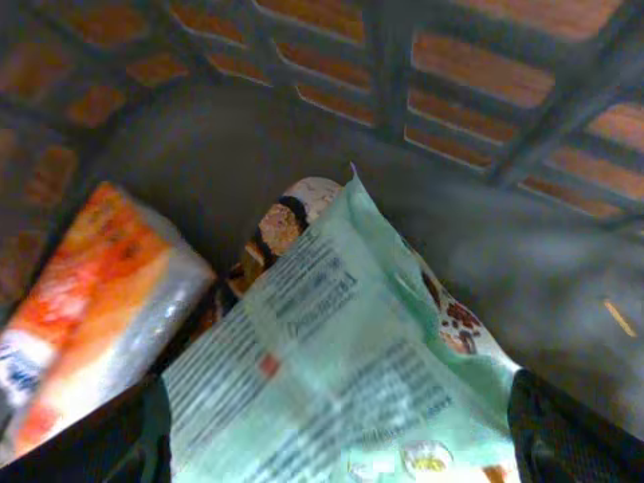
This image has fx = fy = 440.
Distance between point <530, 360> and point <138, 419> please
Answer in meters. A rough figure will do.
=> I get 0.11 m.
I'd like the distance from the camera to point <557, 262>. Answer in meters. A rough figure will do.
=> 0.13 m from the camera.
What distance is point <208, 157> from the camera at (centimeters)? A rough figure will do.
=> 16 cm or so.
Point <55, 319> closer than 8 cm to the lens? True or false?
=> False.
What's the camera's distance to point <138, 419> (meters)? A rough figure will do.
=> Its depth is about 0.08 m.
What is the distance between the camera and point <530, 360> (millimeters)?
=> Point <530, 360> sits about 136 mm away.
